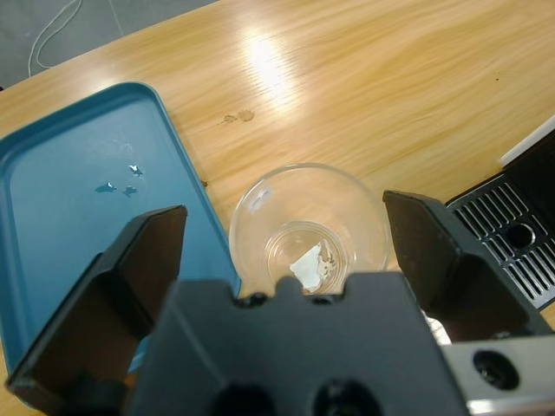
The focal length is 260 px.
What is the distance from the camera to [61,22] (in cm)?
142.9

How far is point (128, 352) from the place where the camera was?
0.080m

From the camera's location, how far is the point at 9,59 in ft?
4.445

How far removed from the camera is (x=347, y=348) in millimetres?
45

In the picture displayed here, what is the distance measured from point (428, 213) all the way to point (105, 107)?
0.287 m

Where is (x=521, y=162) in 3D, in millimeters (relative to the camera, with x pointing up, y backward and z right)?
(41, -166, 156)

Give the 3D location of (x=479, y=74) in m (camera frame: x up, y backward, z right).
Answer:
(0.144, -0.244, 0.189)

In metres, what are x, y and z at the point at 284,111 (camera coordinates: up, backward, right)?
(0.105, -0.238, 0.001)

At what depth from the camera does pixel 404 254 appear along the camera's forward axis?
0.102 m

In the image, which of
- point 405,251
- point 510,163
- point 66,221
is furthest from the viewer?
point 66,221

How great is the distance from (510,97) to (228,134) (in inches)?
10.37

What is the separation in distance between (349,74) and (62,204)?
28.2 centimetres

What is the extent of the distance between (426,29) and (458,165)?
165mm

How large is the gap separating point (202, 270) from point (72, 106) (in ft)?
0.659

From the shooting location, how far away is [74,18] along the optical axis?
1.430 meters

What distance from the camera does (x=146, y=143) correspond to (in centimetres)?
22.8

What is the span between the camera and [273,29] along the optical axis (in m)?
0.272

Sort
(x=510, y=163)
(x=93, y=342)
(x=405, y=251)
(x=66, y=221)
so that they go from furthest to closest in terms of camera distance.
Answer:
(x=66, y=221)
(x=510, y=163)
(x=405, y=251)
(x=93, y=342)

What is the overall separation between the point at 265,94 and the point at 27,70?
186.4cm

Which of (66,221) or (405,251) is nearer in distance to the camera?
(405,251)

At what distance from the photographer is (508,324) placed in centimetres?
6.2

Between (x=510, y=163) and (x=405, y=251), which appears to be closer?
(x=405, y=251)

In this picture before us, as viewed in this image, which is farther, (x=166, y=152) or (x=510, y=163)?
(x=166, y=152)
